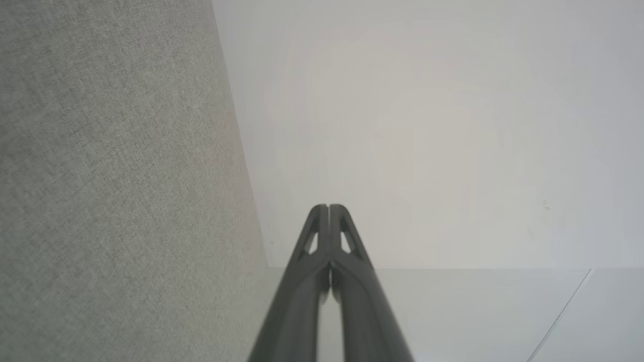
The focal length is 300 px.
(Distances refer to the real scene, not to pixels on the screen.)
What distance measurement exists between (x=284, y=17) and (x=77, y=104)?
0.418m

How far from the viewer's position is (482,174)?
57.9 centimetres

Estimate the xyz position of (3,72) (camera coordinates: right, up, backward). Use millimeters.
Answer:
(-124, 42, -114)

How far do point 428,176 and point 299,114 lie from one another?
0.286 meters

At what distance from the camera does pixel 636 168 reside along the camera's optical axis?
510mm

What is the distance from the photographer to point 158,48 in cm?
21.0

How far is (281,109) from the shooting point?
1.914 feet

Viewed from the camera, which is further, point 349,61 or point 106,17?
point 349,61

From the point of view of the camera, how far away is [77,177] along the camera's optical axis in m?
0.151

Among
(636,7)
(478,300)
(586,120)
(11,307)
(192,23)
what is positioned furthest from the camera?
(478,300)

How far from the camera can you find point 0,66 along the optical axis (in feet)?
0.368

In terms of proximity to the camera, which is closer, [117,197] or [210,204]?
[117,197]

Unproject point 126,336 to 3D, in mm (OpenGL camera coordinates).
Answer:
(-116, -92, -185)

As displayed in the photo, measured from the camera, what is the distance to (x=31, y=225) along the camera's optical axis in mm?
131

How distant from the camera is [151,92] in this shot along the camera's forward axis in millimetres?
203

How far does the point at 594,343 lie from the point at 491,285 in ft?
1.559

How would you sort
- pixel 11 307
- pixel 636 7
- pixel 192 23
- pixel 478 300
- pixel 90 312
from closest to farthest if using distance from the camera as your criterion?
pixel 11 307
pixel 90 312
pixel 192 23
pixel 636 7
pixel 478 300

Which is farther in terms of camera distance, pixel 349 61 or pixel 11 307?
pixel 349 61

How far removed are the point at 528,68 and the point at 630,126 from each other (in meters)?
0.214

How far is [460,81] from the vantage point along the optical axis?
0.485 m

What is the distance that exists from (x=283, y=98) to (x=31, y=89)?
1.518 feet

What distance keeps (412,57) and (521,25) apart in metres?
0.159

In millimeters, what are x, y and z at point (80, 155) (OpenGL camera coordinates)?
(-120, 13, -152)
